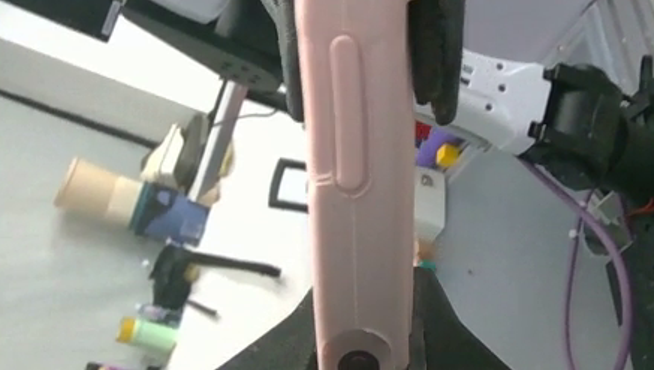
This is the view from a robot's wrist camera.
Find which of the spot at (138, 177) and the spot at (570, 361) lies farther from the camera.
Answer:
spot at (138, 177)
Who's farther from the camera here, the spot at (99, 237) or the spot at (452, 38)?
Answer:
spot at (99, 237)
what is distance of the spot at (168, 304) to the camera
[feet] Digits only.
Answer:
9.2
What's the depth to the spot at (126, 211) (feet)? Digits only.
Answer:
10.1
So how far away from us is the spot at (621, 80) in this picture (feet)? Digits only.
Answer:
2.1
